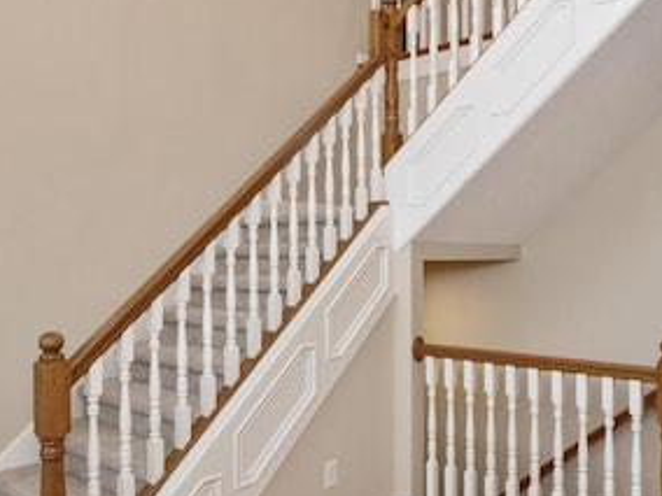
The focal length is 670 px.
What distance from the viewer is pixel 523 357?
3.30 m

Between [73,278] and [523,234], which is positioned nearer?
[73,278]

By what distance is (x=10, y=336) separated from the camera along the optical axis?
3414mm

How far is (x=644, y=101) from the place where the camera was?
3889mm

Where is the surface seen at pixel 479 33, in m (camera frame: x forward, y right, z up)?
(3.49, 0.77, 1.11)

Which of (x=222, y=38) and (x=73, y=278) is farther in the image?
(x=222, y=38)

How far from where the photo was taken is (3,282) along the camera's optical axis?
3386 mm

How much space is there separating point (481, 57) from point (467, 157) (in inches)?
20.3

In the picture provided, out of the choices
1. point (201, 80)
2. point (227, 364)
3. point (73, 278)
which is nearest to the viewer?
point (227, 364)

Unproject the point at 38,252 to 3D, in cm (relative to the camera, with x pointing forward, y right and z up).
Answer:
(351, -150, -3)

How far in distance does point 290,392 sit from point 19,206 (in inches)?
65.7

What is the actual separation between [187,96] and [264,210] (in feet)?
2.77

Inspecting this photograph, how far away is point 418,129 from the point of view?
144 inches

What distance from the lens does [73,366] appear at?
2344 mm

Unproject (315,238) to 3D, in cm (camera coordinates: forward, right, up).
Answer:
(344, -7, 5)

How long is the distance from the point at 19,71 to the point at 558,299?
11.8 feet

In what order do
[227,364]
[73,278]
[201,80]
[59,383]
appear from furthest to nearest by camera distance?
[201,80], [73,278], [227,364], [59,383]

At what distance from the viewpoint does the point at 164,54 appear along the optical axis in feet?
13.4

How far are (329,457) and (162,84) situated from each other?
236cm

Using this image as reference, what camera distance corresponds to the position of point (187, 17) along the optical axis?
421 centimetres

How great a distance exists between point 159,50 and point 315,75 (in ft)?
4.48

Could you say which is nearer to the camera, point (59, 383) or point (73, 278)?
point (59, 383)

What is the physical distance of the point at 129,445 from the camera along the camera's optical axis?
2.53 m
